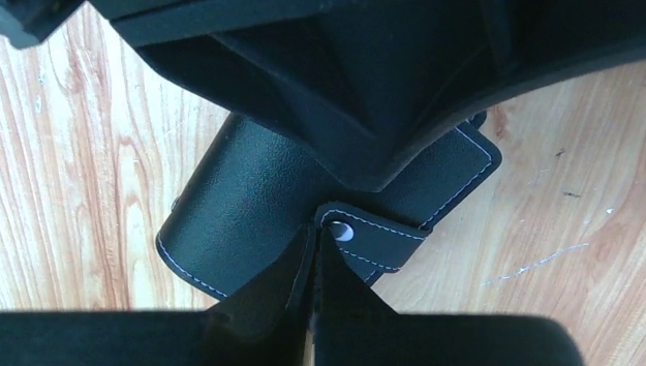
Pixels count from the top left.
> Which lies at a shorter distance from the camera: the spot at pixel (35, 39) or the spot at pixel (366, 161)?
The spot at pixel (35, 39).
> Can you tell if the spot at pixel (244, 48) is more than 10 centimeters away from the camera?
No.
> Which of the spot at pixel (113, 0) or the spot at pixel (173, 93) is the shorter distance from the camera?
The spot at pixel (113, 0).
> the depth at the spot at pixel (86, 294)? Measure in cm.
19.9 centimeters.
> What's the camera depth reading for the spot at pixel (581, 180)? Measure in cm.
16.1 centimeters.
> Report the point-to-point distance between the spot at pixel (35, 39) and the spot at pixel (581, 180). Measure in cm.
16.9 centimeters.
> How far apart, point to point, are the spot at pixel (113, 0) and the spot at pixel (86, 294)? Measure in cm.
17.0 centimeters.
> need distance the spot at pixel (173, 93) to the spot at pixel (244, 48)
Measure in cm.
9.3 centimeters.
